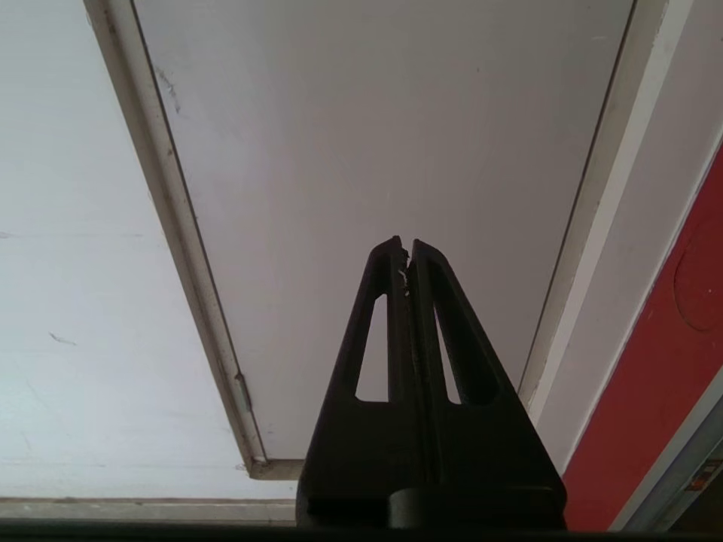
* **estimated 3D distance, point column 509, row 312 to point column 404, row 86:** 39 cm
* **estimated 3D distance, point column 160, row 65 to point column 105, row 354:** 49 cm
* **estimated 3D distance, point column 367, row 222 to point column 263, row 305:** 22 cm
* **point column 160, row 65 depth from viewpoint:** 53 cm
